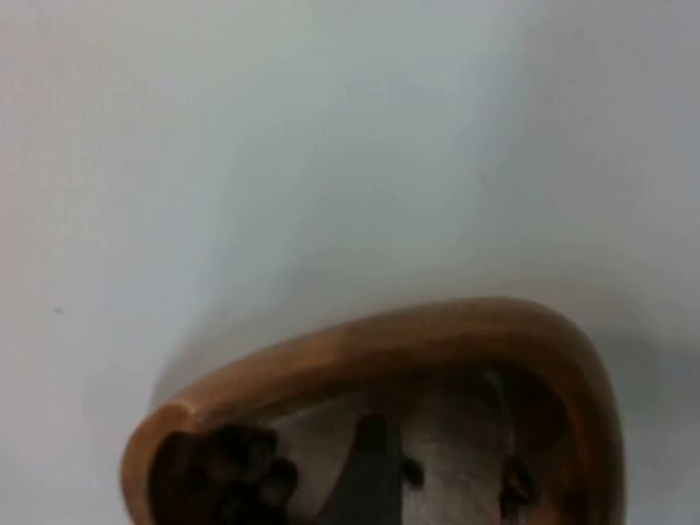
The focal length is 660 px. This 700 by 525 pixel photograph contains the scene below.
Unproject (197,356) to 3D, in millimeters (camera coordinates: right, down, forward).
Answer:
(-33, 16, 146)

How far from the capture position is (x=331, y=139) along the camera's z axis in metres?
0.14

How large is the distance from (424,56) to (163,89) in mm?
54

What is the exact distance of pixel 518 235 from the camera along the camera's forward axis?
137 millimetres

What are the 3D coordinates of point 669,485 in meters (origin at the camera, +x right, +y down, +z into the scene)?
(0.067, 0.043, 0.141)

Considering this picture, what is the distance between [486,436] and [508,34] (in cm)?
8.0

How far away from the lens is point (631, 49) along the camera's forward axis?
13.1 centimetres

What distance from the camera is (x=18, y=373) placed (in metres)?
0.15

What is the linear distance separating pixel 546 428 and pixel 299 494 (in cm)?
5.4

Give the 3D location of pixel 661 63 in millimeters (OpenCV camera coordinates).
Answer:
(61, -42, 131)

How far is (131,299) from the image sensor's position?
5.72 inches

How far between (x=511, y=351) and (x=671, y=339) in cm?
4.2

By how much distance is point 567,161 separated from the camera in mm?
135

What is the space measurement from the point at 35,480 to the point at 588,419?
0.12 meters

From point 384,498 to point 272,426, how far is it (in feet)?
0.19

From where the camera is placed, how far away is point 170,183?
0.464 feet

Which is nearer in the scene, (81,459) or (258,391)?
(258,391)

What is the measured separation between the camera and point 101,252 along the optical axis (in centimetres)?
14.4

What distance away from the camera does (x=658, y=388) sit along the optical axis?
0.14 metres
